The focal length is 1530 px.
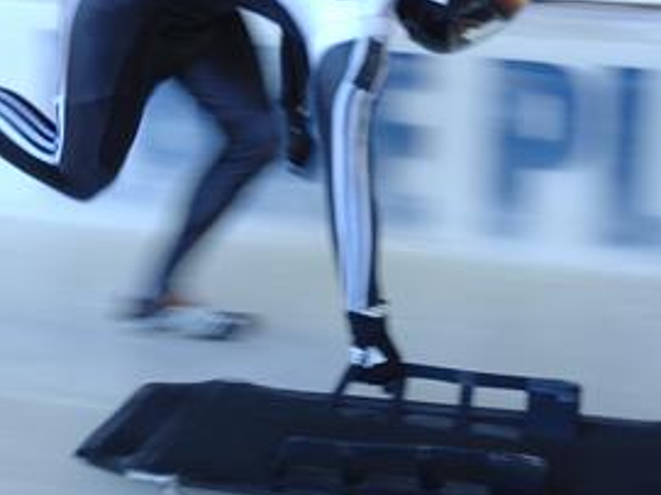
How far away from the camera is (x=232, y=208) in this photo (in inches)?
122

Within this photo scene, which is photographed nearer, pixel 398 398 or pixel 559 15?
pixel 398 398

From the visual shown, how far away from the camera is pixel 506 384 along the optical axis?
2458mm

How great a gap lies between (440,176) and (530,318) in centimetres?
57

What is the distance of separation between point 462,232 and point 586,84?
1.52 feet

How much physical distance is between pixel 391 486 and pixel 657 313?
119 cm

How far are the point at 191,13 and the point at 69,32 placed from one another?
8.8 inches

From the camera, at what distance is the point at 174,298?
3.16 metres

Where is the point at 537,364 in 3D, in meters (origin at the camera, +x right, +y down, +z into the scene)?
(0.40, 0.23, 3.01)

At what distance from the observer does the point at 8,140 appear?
2776 mm

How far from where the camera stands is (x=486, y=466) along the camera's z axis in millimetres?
2278

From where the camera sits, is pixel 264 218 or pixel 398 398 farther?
pixel 264 218

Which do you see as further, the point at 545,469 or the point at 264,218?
the point at 264,218

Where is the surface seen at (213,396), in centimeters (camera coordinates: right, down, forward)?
(-21, 26, 270)

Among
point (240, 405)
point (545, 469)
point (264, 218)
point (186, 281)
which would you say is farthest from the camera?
point (264, 218)

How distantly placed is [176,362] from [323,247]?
86 centimetres

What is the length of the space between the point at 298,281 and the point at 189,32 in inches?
33.8

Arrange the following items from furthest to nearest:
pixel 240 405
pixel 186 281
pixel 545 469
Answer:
pixel 186 281 → pixel 240 405 → pixel 545 469

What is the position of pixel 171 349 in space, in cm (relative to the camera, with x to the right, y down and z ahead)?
(-32, 20, 307)

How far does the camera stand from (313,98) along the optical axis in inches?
95.8

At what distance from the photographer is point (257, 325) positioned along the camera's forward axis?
10.6ft

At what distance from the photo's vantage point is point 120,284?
352cm

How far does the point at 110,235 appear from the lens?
3881 mm
